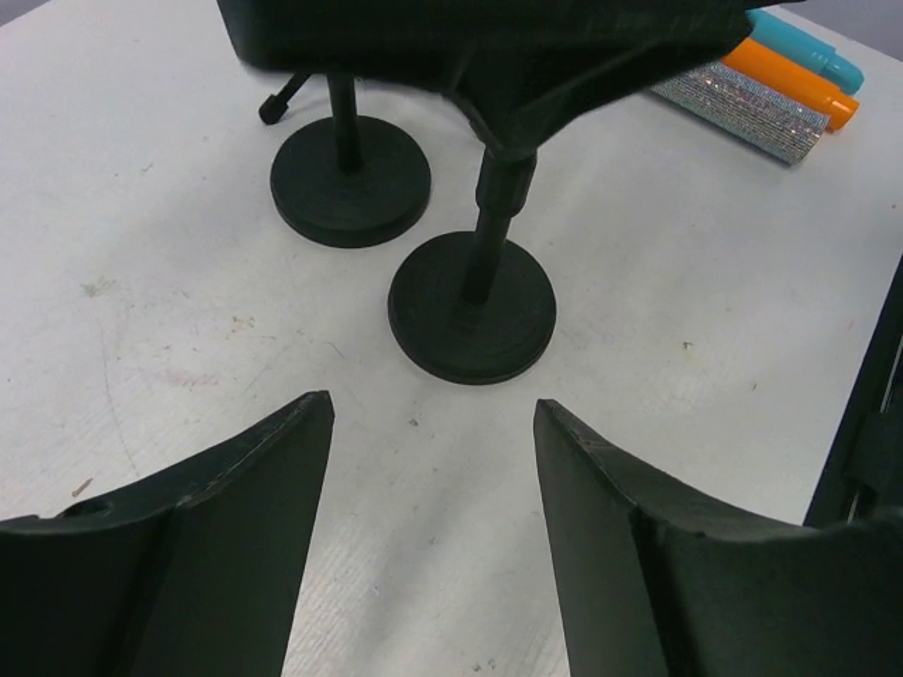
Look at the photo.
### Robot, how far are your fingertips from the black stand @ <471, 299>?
approx 211 millimetres

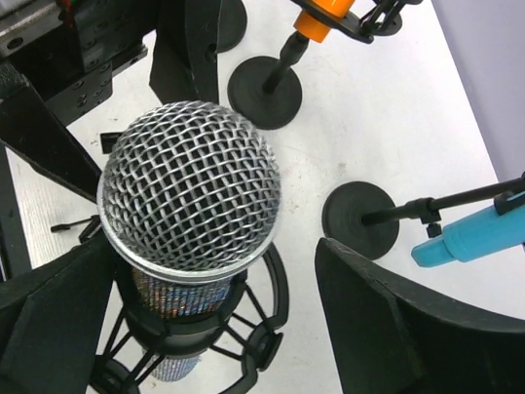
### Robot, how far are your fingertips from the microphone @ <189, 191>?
approx 53 millimetres

